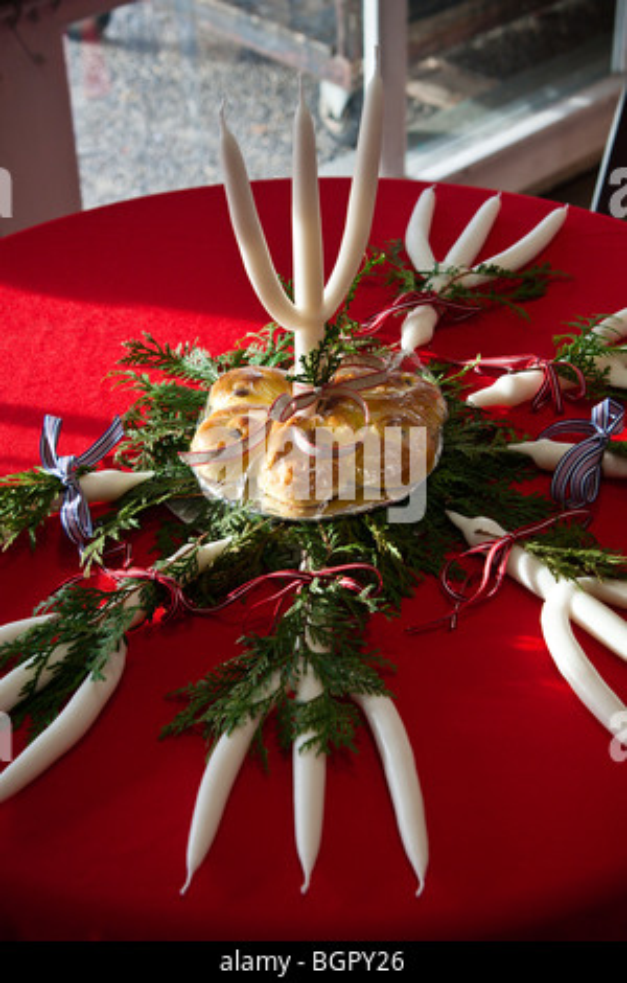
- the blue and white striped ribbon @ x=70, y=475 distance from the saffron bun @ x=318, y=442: 0.19 m
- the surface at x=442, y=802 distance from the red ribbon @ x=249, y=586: 0.22 m
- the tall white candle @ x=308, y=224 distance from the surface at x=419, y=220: 0.38 m
